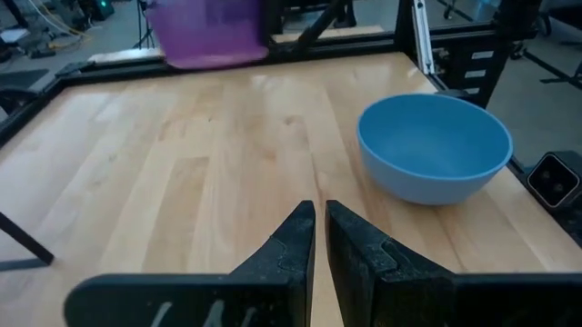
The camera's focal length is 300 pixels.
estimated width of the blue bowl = 5.4 inches
